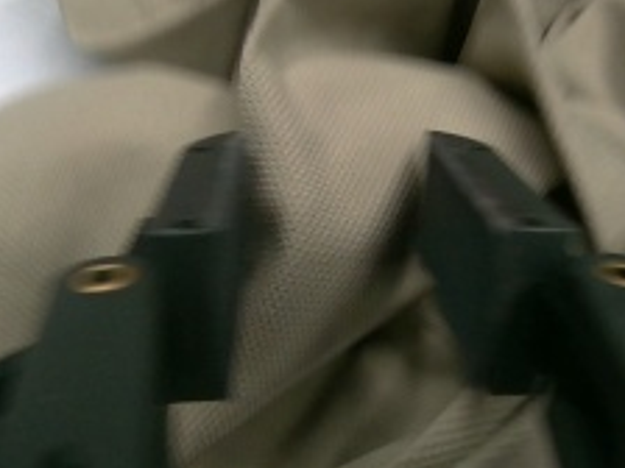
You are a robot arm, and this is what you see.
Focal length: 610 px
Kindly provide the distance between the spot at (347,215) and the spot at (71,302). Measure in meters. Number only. 0.05
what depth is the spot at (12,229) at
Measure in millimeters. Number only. 108
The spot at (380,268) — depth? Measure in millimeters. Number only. 108
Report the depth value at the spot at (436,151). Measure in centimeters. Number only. 10
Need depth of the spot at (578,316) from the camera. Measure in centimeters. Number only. 7
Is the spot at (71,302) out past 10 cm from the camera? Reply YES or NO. NO
